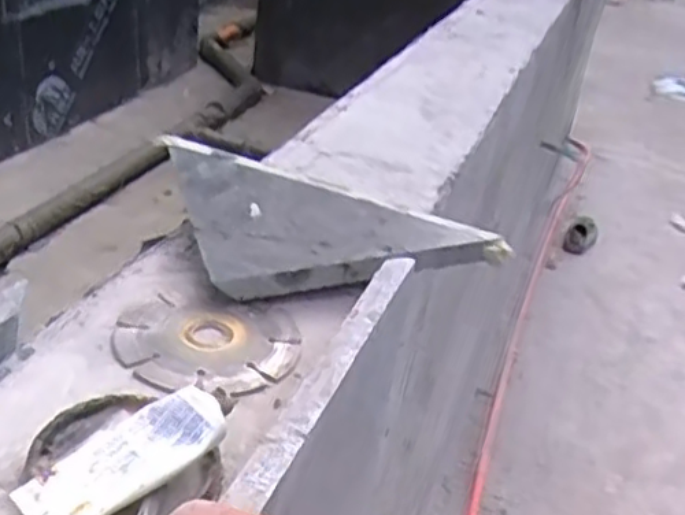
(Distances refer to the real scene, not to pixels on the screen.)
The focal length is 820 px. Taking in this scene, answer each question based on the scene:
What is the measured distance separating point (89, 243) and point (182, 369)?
7.584ft

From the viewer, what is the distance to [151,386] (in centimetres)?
44.1

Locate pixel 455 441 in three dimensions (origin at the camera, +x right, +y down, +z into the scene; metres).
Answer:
(0.282, 0.461, 2.064)

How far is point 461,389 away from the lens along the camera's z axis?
7.082ft

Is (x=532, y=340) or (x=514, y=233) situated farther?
(x=514, y=233)

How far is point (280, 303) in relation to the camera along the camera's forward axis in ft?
1.709

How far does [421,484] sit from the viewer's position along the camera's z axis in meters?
1.902

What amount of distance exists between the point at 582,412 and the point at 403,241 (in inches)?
69.98

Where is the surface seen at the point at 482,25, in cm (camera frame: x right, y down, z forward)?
(21.7, -36.0, 127.1)

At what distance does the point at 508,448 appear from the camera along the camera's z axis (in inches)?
84.99

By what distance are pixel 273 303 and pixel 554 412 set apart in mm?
1794

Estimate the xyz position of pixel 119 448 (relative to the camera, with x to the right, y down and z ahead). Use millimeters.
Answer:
(-100, 86, 365)

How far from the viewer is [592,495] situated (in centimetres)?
192.7

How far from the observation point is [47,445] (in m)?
0.385

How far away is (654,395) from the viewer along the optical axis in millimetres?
2318

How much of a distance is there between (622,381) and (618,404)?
0.107 m

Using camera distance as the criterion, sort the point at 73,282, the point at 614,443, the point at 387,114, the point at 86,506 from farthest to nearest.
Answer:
the point at 73,282, the point at 614,443, the point at 387,114, the point at 86,506

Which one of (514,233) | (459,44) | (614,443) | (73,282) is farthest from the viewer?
(514,233)

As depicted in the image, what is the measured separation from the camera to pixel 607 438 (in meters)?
2.112

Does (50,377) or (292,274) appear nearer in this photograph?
(50,377)

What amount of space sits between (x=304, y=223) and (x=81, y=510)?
264mm

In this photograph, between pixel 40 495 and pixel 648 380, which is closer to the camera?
pixel 40 495

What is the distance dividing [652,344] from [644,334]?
0.133 ft
